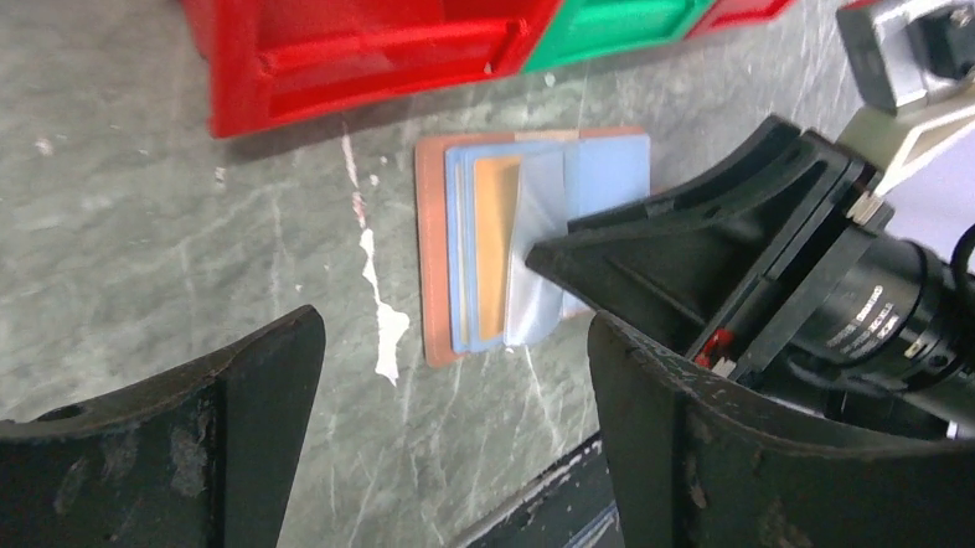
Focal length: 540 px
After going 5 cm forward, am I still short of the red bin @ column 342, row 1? yes
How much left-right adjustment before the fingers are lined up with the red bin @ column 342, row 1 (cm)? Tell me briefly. About 4.4 cm left.
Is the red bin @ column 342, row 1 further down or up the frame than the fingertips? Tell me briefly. The red bin @ column 342, row 1 is further up in the frame.
